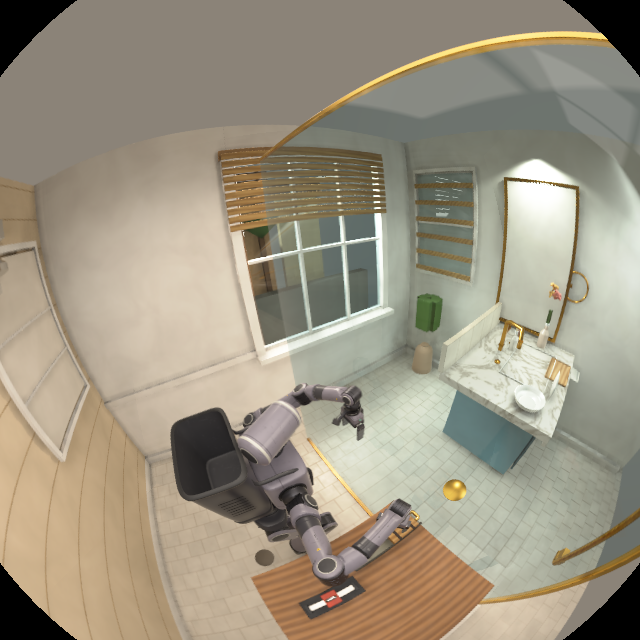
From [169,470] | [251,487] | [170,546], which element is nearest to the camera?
[251,487]

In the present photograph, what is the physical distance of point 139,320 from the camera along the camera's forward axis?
1.459 meters

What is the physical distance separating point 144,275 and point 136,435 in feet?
4.945

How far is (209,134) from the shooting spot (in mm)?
1261

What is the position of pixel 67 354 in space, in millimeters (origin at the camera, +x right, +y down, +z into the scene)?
(-1733, 237, 999)

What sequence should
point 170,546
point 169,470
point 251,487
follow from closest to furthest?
1. point 251,487
2. point 170,546
3. point 169,470

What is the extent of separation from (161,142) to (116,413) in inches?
86.89

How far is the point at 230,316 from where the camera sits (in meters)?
1.851

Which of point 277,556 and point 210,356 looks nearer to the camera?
point 277,556

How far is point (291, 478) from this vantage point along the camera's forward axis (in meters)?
0.723

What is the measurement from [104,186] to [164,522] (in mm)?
2606

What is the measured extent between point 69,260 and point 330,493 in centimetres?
262.5

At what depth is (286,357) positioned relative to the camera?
7.387ft

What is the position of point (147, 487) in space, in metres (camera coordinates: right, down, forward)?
(-1.581, 1.536, 1.439)

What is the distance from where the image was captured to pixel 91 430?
3.463 feet

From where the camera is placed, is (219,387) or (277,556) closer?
(277,556)

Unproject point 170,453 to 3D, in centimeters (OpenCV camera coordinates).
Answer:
(-149.6, 133.6, 184.4)

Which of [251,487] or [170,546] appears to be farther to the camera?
[170,546]

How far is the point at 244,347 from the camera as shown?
6.574 ft

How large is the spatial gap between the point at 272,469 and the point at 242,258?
4.683 ft

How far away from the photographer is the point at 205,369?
72.37 inches

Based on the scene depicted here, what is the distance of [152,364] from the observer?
160.3 centimetres

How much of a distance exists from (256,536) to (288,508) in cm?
113.7
